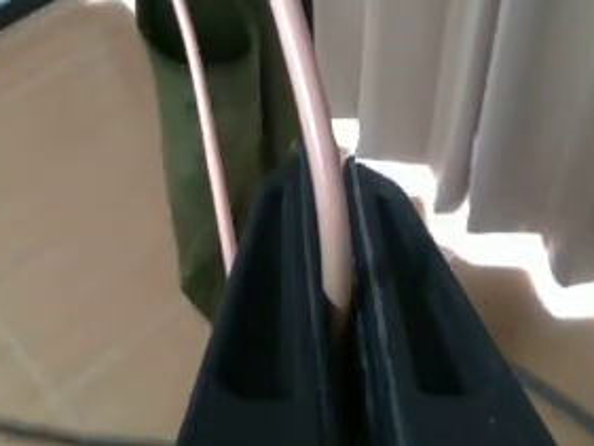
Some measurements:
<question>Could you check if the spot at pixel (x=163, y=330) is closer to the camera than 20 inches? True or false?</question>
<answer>False</answer>
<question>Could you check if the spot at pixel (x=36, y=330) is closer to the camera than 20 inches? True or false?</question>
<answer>False</answer>
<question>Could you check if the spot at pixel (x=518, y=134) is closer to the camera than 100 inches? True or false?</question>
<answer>True</answer>
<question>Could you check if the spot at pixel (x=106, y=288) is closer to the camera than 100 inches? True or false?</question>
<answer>True</answer>
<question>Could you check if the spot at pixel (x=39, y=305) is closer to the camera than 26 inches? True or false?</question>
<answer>False</answer>
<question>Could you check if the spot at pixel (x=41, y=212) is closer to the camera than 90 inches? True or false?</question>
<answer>True</answer>
